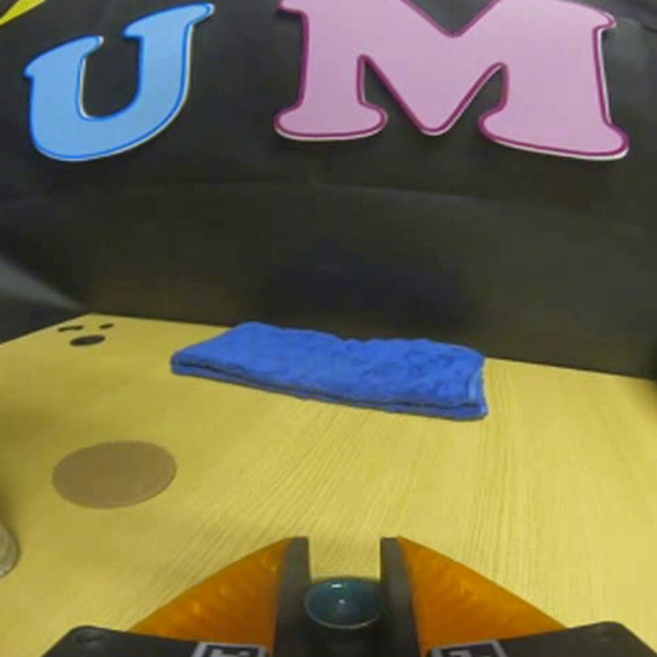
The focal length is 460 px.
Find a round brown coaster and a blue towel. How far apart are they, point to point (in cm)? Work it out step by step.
Round brown coaster: pixel (114, 472), depth ≈ 30.9 cm
Blue towel: pixel (406, 376), depth ≈ 46.8 cm
Difference across the image ≈ 25.2 cm
Depth difference = 46.8 − 30.9 = 15.9 cm
Distance = √(difference across the image² + depth difference²) = √(25.2² + 15.9²) = 29.8 cm
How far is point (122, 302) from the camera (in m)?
0.672
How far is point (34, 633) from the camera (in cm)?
16.1
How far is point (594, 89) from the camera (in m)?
0.338
